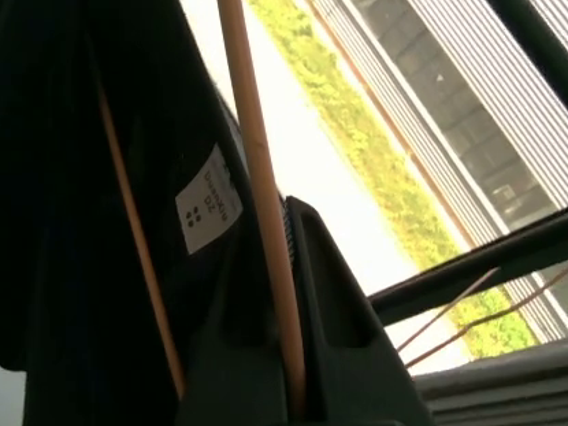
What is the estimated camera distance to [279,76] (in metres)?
2.386

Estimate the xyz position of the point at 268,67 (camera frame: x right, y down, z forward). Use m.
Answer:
(-0.086, -0.769, 2.377)

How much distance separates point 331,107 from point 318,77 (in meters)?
0.170

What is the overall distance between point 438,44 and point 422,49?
0.075 metres

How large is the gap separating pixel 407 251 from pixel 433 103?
27.83 inches

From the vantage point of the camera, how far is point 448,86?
204.7 centimetres

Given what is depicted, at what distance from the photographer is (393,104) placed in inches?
87.60

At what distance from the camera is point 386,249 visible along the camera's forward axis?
7.529 ft

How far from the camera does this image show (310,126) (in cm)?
239.7

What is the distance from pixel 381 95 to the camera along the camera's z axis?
2.243m

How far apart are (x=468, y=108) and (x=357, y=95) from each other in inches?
20.10

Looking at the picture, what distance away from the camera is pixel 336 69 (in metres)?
2.274

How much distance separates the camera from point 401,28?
209.4 cm

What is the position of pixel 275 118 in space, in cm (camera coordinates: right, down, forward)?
(-5.0, -49.8, 236.6)

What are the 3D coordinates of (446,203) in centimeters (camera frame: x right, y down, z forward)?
(75.6, -4.5, 217.9)

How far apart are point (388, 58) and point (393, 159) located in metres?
0.477

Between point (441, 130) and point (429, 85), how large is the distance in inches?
8.35

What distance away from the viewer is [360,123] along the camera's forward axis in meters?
2.271
